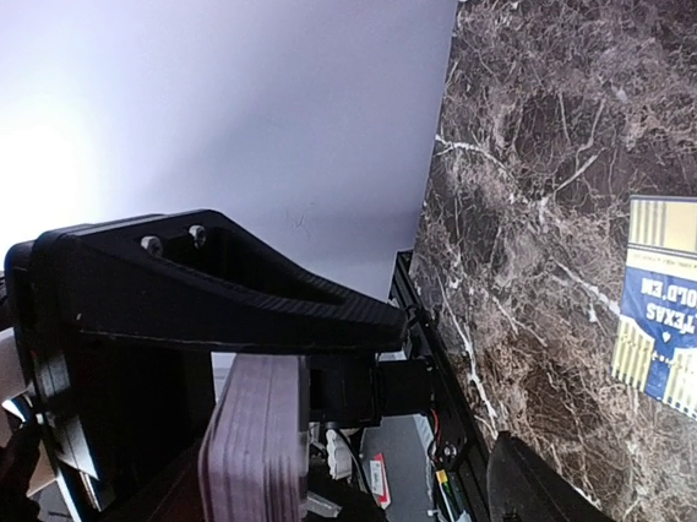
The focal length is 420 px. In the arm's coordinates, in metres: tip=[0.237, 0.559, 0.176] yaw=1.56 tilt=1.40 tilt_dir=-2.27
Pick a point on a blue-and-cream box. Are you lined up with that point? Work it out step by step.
Blue-and-cream box: at (692, 255)
Going straight down, the gripper lands at: (357, 462)
Offset right in the image ≈ 0.002 m
Offset up in the image ≈ 0.056 m
Image right, in the arm's axes = (cos(yaw), sin(yaw)) = (cos(1.56), sin(1.56)) = (0.011, 1.000)
Image up, in the arm's axes = (-sin(yaw), cos(yaw)) = (-1.000, 0.011)
Move = offset right × image right + offset up × image up = 0.002 × (0.011, 1.000) + 0.056 × (-1.000, 0.011) = (-0.056, 0.003) m
Target = tip + move = (0.237, 0.559) + (-0.056, 0.003) = (0.181, 0.562) m
Distance to move = √((-0.056)² + 0.003²) = 0.056 m
Lined up (within 0.02 m)? 0.056 ≥ 0.02, so no
